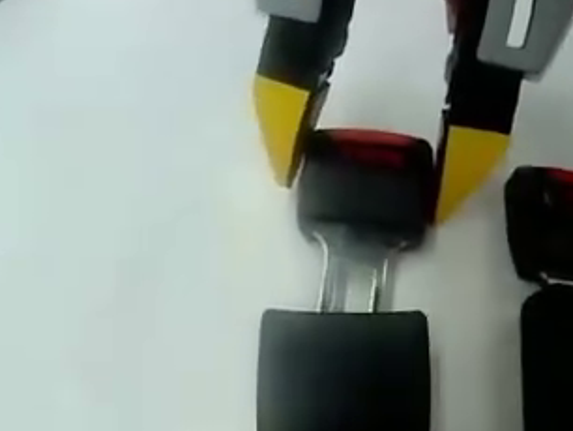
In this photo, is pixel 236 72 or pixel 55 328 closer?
pixel 55 328

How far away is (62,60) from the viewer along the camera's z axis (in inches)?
10.55

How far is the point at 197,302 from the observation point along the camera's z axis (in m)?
0.144

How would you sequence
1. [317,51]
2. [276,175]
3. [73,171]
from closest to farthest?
[317,51], [276,175], [73,171]

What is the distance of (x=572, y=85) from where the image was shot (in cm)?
19.2

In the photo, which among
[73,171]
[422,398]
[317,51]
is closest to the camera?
[422,398]

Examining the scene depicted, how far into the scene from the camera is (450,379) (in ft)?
0.386

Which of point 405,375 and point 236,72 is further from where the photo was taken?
point 236,72

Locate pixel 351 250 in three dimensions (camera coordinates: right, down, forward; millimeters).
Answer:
(23, 12, 142)

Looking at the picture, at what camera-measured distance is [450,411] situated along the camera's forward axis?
0.112m

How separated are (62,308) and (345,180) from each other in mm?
129

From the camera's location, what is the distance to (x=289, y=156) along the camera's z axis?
0.147 m

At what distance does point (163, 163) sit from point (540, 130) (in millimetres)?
187

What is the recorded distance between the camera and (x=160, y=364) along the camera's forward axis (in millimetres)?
133

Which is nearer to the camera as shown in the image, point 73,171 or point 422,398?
point 422,398

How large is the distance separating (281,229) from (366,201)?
0.118 ft

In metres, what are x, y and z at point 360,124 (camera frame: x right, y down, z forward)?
(0.033, -0.043, 0.181)

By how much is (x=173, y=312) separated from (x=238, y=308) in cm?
2.6

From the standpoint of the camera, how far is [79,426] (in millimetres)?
122

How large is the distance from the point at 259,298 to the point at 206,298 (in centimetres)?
2.0

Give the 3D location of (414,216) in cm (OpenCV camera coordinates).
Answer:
(4.5, 0.0, 13.6)

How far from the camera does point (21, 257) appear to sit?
169mm

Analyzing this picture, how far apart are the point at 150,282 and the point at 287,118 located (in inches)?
3.19
